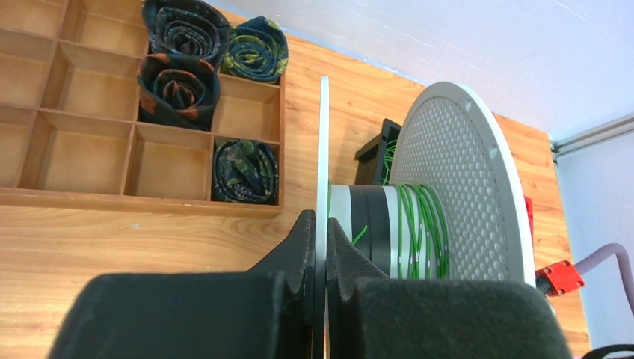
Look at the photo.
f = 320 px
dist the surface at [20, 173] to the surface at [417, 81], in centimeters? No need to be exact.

61 centimeters

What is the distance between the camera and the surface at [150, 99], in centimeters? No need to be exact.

34 centimeters

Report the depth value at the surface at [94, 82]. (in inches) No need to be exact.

15 inches

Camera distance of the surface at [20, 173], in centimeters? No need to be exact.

30 centimeters

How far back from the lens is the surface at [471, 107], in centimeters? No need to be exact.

14 centimeters

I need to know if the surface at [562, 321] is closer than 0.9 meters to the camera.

yes

